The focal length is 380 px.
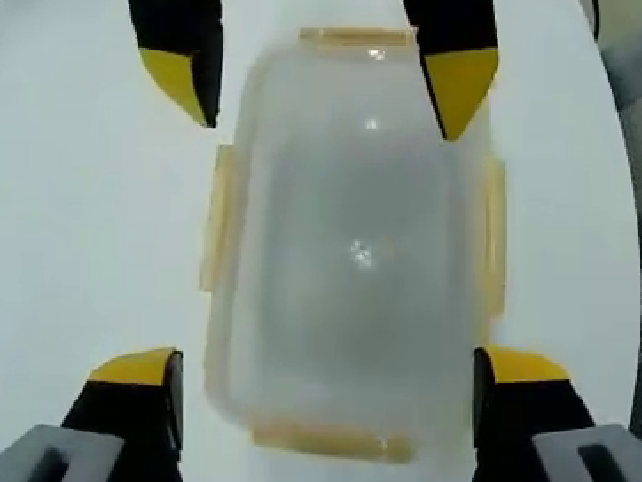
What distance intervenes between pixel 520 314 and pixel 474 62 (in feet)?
0.51

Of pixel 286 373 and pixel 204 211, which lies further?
pixel 204 211

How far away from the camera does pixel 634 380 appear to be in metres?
0.17

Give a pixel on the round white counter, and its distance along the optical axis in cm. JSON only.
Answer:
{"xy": [38, 209], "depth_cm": 25.9}

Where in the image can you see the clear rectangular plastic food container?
[353, 263]

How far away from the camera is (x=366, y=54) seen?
0.738 ft

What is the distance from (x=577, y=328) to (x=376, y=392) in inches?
4.88

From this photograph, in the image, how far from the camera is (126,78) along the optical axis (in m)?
0.26

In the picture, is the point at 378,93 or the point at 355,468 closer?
the point at 355,468

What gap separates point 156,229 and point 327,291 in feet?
0.39

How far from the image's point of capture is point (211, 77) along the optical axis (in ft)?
0.40

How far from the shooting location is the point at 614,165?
0.19 meters

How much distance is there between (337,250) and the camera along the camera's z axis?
213 mm

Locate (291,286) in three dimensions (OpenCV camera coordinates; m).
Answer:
(-0.017, 0.026, 0.215)

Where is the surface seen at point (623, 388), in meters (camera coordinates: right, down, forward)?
(0.188, 0.107, 0.170)

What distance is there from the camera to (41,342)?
0.24 metres

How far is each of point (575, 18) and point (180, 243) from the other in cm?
33.4

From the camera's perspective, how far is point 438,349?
0.645ft

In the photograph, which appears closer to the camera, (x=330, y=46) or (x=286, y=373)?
(x=286, y=373)
